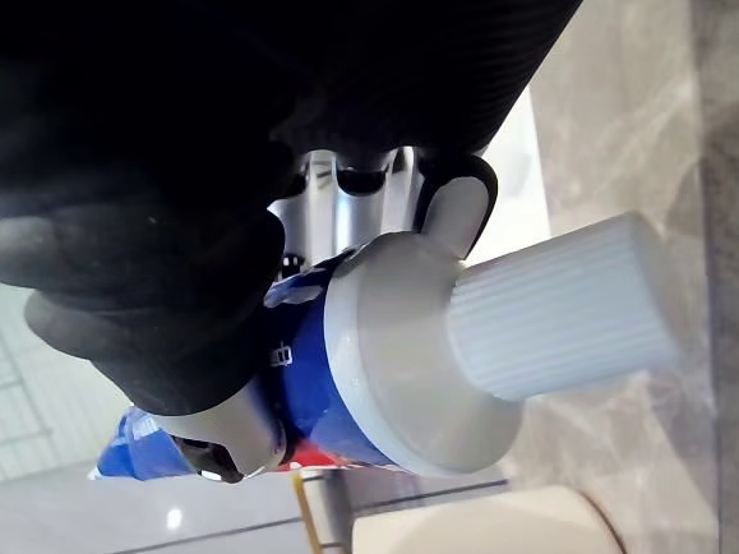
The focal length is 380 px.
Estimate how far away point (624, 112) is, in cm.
11.3
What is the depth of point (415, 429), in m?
0.07
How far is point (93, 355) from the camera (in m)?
0.06
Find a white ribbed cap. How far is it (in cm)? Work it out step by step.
Position in the image: (582, 308)
Opposite edges: (547, 242), (582, 383)
Size in pixels = √((582 - 547)² + (383 - 242)²) = 145 px
True size ≈ 2.5 cm
Depth = focal length × true size / size in pixels = 380 × 2.5 / 145 = 6.6 cm
